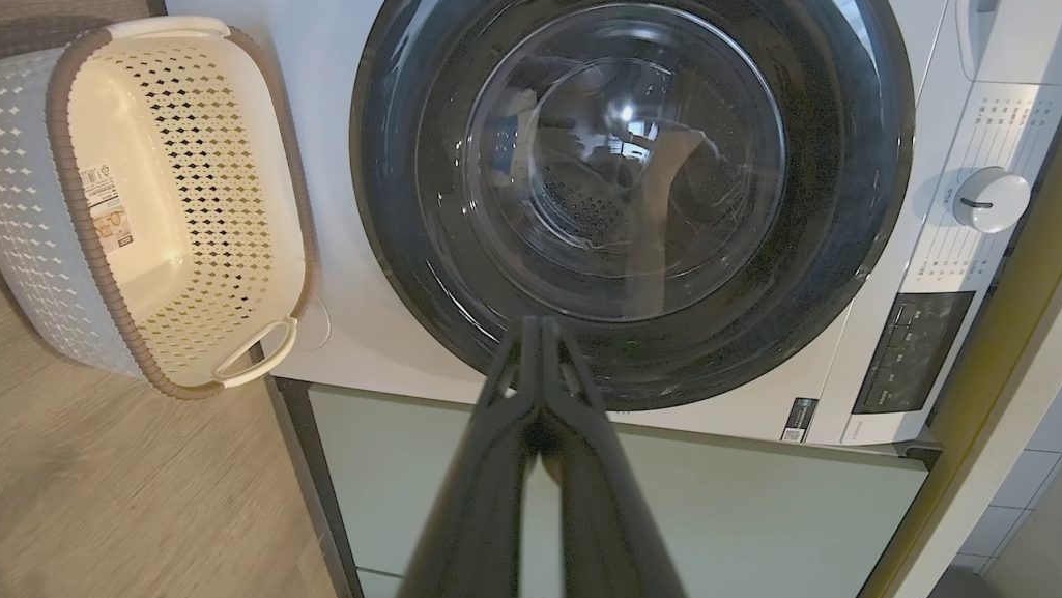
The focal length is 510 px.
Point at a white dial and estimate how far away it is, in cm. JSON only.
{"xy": [991, 199], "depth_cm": 40.2}
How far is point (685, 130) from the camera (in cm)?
44.9
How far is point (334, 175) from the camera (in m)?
0.52
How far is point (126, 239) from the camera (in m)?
0.47
